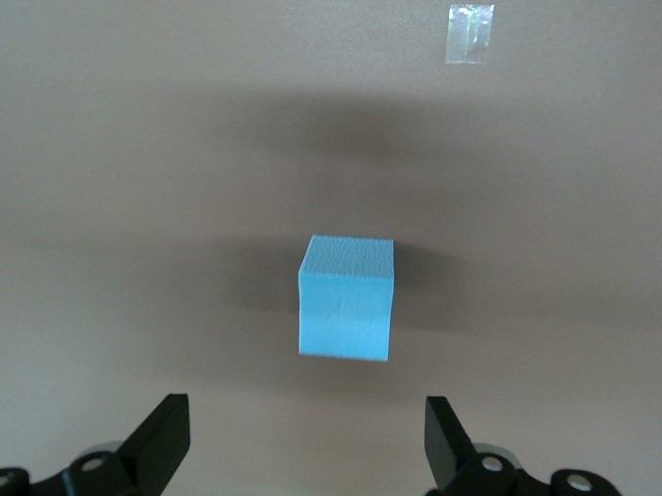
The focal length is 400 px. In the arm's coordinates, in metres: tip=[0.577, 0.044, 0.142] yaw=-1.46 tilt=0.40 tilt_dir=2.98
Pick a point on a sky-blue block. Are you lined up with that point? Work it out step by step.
Sky-blue block: at (345, 273)
Spot straight below the gripper: (334, 280)
Gap right in the picture ≈ 0.006 m
Gap up in the picture ≈ 0.003 m
Picture right, in the arm's axes = (cos(yaw), sin(yaw)) = (cos(-1.46), sin(-1.46)) = (0.111, -0.994)
Picture up, in the arm's axes = (-sin(yaw), cos(yaw)) = (0.994, 0.111)
Move = gap right × picture right + gap up × picture up = 0.006 × (0.111, -0.994) + 0.003 × (0.994, 0.111) = (0.004, -0.006) m
Target = tip + move = (0.577, 0.044) + (0.004, -0.006) = (0.581, 0.038) m
Distance to move = √(0.004² + (-0.006)²) = 0.007 m
Lined up (within 0.02 m)? 0.007 < 0.02, so yes
